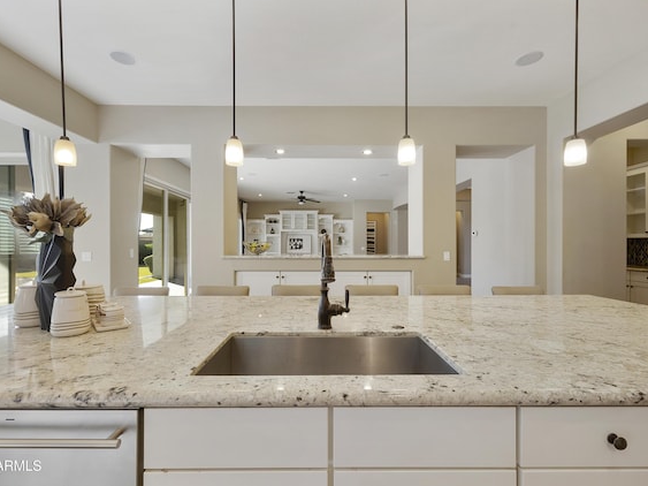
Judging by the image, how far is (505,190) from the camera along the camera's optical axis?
4.05m

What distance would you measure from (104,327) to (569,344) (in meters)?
1.63

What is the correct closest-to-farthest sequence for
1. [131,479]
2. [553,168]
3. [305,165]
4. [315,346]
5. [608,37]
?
1. [131,479]
2. [315,346]
3. [608,37]
4. [553,168]
5. [305,165]

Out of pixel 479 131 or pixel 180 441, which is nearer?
pixel 180 441

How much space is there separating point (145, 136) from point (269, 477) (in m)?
3.77

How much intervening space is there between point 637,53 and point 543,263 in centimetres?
201

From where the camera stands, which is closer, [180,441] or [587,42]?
[180,441]

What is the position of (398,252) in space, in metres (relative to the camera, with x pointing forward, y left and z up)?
(9.60, -2.35, -0.31)

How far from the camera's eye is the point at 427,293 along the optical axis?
220cm

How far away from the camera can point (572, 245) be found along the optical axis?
10.7 feet

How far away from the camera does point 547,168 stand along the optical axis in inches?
135

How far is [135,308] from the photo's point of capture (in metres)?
1.59

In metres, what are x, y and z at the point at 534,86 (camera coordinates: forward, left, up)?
(3.04, -2.10, 1.56)

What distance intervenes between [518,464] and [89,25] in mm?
3303

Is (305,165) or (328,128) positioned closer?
(328,128)

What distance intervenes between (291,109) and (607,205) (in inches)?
144

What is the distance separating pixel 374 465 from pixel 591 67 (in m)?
3.61

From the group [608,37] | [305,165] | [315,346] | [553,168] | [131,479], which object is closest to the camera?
[131,479]

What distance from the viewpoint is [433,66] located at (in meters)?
2.68

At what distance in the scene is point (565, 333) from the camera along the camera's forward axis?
1111 mm

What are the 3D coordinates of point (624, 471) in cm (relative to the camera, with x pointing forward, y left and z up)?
(70, -69, -53)

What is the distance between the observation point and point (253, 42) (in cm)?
236

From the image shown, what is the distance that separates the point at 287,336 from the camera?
1.18m
